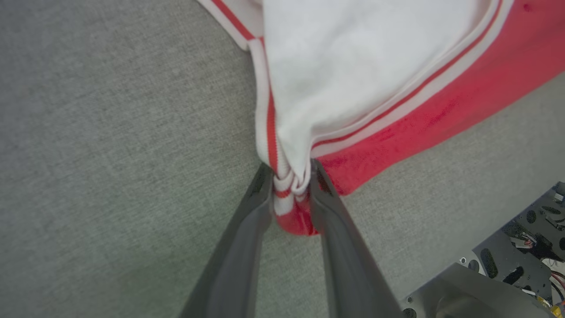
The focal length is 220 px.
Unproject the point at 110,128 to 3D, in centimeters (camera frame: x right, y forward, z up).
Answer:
(-7.7, 9.5, 1.0)

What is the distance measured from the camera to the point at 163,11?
9.8cm

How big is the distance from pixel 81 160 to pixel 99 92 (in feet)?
0.104

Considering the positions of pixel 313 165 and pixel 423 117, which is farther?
pixel 423 117

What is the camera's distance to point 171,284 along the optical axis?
10.2 centimetres

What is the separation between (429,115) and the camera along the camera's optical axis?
11.8 centimetres

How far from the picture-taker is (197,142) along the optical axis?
10.1 centimetres

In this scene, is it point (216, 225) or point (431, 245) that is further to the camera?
point (431, 245)

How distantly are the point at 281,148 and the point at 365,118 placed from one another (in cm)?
4.6

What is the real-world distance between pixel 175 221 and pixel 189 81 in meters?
0.066

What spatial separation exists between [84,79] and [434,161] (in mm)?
185

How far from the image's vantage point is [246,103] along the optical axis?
0.104 meters

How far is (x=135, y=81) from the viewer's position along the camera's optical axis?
0.315 feet

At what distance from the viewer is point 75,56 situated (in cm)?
9.2

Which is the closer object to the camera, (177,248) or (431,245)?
(177,248)

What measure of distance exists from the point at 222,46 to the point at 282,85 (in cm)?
3.7

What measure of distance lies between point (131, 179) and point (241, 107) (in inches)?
2.37

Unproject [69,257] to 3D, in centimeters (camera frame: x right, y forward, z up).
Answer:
(-9.8, 9.3, -4.9)

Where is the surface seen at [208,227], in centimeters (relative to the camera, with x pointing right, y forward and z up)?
(-3.6, 10.3, -3.7)

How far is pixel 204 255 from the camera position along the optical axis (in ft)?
0.341

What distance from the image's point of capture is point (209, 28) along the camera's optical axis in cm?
10.1
